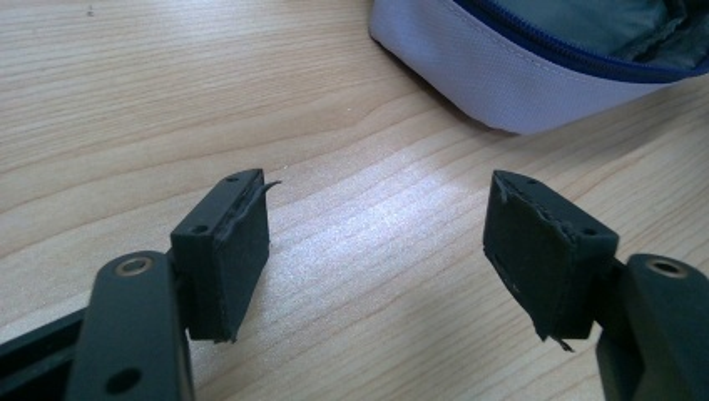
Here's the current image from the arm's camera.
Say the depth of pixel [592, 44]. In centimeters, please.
19.7 centimeters, roughly.

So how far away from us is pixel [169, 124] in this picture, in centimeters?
It's 12.7 centimeters away.

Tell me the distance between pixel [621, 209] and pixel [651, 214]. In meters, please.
Around 0.016 meters.

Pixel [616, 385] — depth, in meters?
0.063 meters or so.

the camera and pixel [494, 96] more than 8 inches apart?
No.

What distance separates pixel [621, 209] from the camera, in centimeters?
15.5 centimeters.

